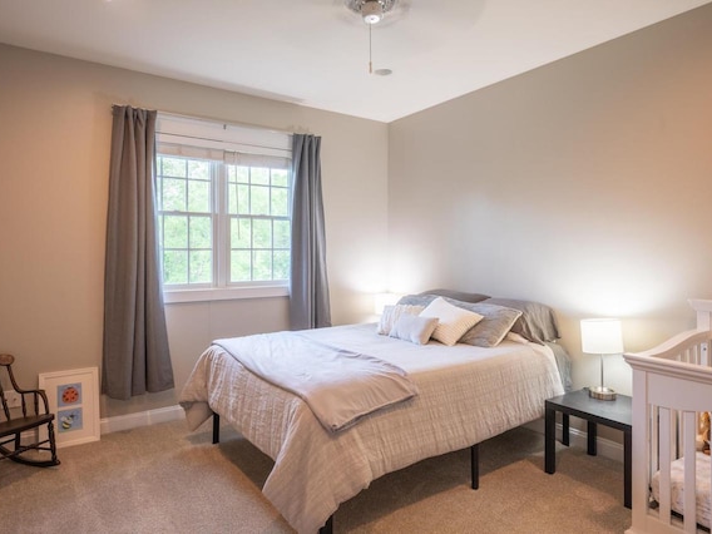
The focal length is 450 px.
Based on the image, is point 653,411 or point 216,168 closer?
point 653,411

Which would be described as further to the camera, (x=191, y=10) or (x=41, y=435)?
(x=41, y=435)

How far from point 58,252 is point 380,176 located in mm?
2984

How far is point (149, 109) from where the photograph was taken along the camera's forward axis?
3.41 m

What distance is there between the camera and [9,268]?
296 centimetres

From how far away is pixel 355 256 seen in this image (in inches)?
180

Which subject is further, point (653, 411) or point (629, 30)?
point (629, 30)

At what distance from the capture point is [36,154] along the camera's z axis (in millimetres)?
3033

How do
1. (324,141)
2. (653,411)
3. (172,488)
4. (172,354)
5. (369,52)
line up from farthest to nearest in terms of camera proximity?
(324,141)
(172,354)
(369,52)
(172,488)
(653,411)

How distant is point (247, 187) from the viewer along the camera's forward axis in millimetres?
3955

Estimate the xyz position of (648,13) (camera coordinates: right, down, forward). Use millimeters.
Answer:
(1683, -1460, 2591)

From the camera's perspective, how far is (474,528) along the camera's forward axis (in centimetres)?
215

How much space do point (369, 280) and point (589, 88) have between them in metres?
2.57

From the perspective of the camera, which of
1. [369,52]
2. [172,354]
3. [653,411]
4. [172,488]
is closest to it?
[653,411]

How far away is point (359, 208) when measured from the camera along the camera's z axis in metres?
4.59

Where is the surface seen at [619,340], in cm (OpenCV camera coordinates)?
(158, 44, 270)

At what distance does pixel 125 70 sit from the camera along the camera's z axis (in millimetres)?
3328

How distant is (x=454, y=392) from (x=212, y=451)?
5.51 ft

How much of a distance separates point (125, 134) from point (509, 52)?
9.13ft

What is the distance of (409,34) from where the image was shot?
2782mm

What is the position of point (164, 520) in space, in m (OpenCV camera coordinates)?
(-0.94, 1.25, 2.20)

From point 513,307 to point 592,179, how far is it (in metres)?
1.02

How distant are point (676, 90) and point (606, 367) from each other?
1751mm
